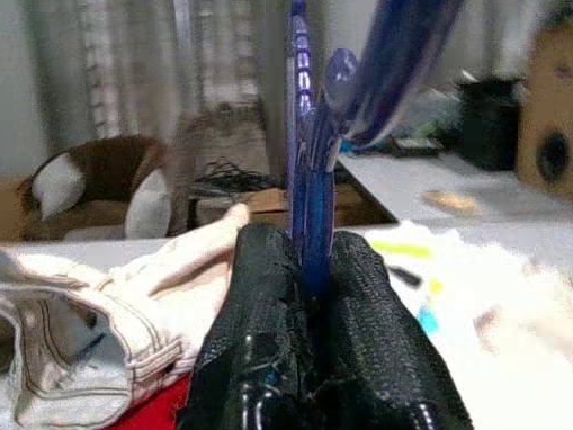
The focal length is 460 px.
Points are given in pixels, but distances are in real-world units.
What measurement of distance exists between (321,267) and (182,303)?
33.2 centimetres

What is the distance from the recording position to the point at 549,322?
0.434m

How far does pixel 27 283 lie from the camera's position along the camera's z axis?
30.1 centimetres

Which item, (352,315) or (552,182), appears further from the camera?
(552,182)

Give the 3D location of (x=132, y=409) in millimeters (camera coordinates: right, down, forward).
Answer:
(-106, 133, 309)

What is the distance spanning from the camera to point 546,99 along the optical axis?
35.69 inches

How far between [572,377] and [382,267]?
0.367m

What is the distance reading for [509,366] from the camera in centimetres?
36.7

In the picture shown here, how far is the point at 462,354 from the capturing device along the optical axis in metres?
0.353

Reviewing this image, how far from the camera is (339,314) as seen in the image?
0.228 feet

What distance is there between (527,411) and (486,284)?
221mm

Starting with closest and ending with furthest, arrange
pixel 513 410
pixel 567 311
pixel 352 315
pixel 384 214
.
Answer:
pixel 352 315, pixel 513 410, pixel 567 311, pixel 384 214

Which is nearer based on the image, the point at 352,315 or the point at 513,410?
the point at 352,315

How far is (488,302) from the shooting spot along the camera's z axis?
47.1 centimetres

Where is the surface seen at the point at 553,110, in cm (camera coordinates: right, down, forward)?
(50.9, -20.0, 89.2)

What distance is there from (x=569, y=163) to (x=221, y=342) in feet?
3.141

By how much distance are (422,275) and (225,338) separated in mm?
539

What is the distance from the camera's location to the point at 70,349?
14.73 inches

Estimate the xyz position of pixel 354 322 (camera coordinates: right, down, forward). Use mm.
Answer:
(10, 16, 67)

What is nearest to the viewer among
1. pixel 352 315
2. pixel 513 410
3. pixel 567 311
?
pixel 352 315

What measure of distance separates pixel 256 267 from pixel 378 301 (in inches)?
0.78

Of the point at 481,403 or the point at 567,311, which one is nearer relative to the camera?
the point at 481,403

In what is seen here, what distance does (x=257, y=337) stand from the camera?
6.1 centimetres
